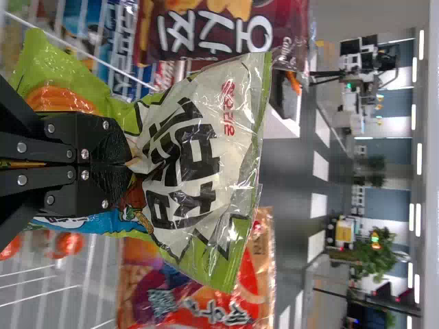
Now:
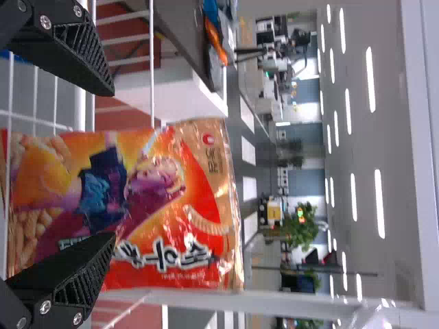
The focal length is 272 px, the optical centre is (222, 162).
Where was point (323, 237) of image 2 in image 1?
[401, 270]
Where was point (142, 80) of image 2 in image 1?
hidden
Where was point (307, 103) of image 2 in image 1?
[395, 116]
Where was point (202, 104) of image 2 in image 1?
[273, 126]
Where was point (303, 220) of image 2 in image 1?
[378, 247]
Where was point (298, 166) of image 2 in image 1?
[378, 185]
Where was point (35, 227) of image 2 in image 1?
[135, 276]
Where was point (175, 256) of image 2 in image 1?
[222, 315]
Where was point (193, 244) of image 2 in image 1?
[236, 308]
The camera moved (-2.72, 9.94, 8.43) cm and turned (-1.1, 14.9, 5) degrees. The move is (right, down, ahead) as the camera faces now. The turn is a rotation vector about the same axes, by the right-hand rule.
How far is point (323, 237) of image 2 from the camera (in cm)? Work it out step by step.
Match in image 1: (401, 270)
Lens distortion: small
With the camera's turn undone = (401, 270) rotated by (1.1, -14.9, -5) degrees = (319, 240)
Disparity in x = 319 − 323 = -4 px, too small to triangulate
Estimated depth ≈ 714.1 cm
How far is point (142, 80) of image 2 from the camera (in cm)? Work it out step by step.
Match in image 1: hidden, so can't triangulate
Estimated depth ≈ 168.6 cm
